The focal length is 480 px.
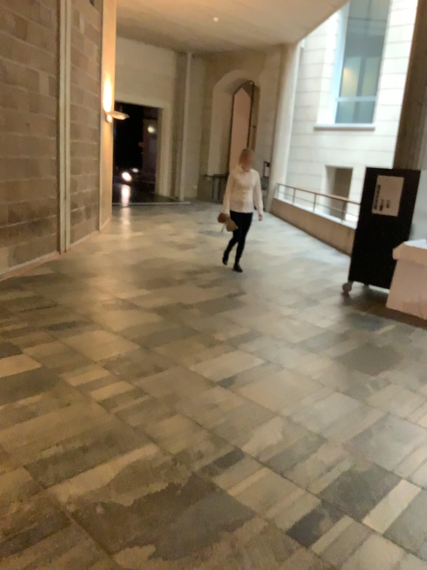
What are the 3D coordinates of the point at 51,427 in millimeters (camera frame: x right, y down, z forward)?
(-885, 780, 2594)

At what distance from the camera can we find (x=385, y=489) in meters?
2.31

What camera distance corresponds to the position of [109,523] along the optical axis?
77.5 inches

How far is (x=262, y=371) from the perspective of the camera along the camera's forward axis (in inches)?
139

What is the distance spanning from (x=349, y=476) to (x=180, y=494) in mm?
858

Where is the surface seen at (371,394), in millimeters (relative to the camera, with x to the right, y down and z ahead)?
(1084, 764, 3307)

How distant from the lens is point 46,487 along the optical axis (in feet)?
7.05

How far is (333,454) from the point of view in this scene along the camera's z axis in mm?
2562

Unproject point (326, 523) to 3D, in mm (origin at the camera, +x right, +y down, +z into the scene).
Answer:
(485, 1033, 2064)

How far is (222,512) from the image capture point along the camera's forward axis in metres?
2.07

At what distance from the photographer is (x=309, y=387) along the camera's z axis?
3.33m

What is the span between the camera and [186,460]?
2406mm

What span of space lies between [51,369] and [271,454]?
5.40ft

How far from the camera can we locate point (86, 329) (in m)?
4.07

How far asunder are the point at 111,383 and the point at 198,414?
0.67m

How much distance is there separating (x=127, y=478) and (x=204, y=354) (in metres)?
1.59

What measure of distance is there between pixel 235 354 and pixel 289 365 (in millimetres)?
429

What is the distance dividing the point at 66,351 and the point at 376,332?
2832 millimetres
